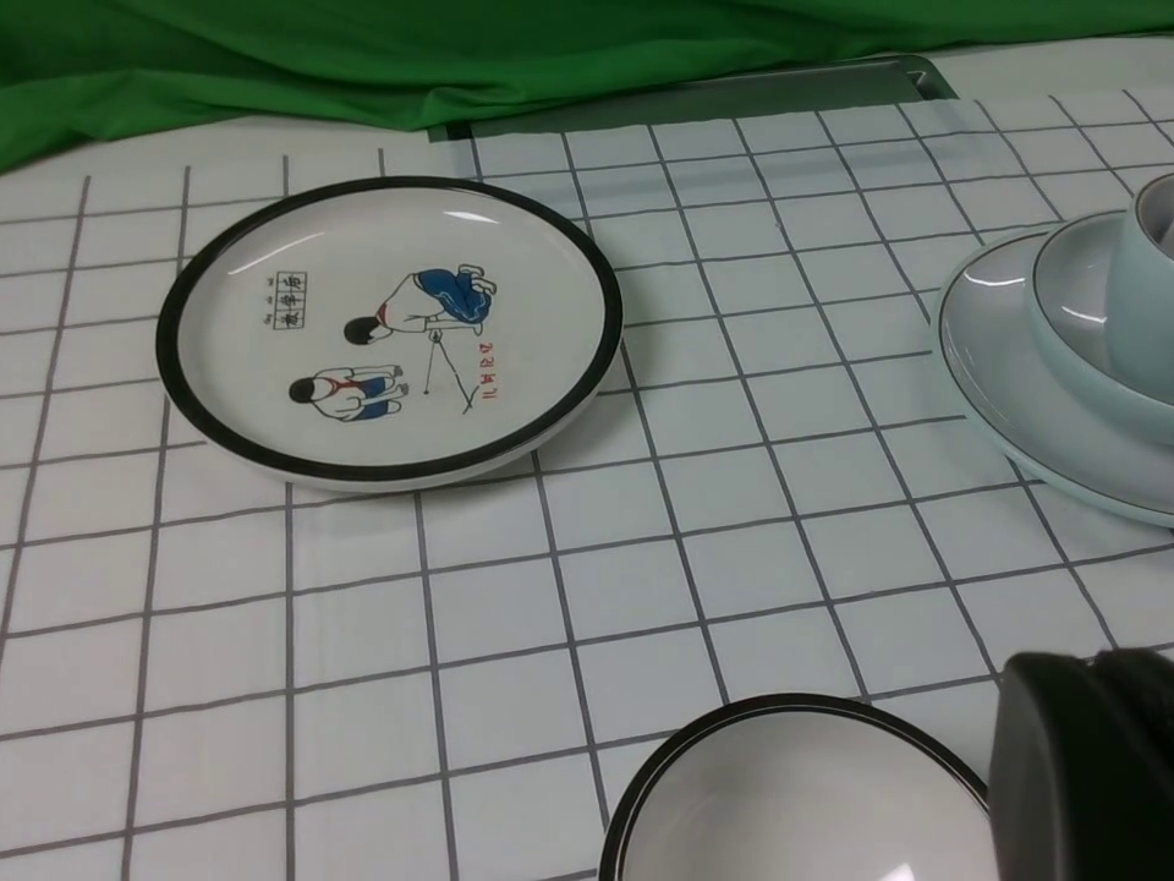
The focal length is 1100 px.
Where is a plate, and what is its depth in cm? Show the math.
Location: (389, 322)
Endpoints: (157, 334), (620, 334)
Apparent size = 620 - 157 = 463 px
Physical size ≈ 18.6 cm
Depth = focal length · physical size / apparent size = 1100 · 18.6 / 463 = 44.2 cm
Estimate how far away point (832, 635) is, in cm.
39.4
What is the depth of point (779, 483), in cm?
43.9
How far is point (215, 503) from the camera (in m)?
0.42
